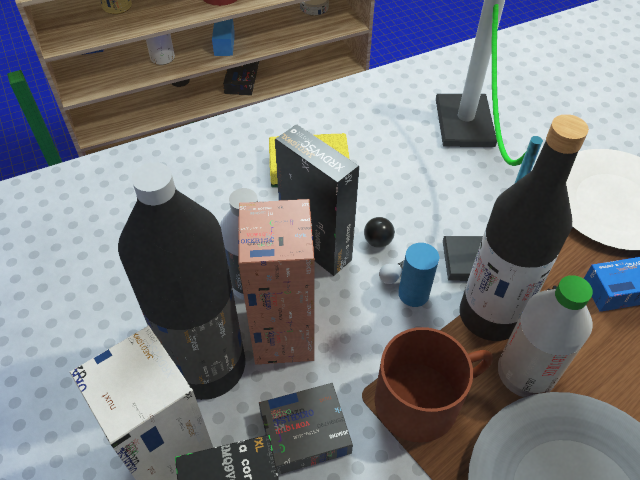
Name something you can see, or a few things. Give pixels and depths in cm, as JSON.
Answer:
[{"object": "bulb", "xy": [391, 272], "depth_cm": 77.9}]

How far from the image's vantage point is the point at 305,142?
0.702m

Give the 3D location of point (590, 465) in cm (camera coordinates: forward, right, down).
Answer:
(65.6, 27.8, 23.2)

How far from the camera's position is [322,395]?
0.678m

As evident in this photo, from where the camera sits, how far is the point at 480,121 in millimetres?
955

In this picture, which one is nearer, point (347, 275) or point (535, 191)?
point (535, 191)

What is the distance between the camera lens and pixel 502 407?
69.8 cm

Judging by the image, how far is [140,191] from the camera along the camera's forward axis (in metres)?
0.476

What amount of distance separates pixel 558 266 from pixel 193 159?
0.523m

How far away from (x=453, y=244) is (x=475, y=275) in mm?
123

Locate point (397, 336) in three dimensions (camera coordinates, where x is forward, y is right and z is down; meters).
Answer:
(0.658, 0.080, 0.099)

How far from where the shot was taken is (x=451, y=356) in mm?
676

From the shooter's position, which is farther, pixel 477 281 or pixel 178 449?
pixel 477 281

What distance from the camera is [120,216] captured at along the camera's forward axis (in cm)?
86.1

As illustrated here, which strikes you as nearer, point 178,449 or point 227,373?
point 178,449

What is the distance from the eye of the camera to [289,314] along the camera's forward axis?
0.646 meters

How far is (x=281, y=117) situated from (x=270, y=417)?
491 mm

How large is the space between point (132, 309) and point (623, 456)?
56.9 cm
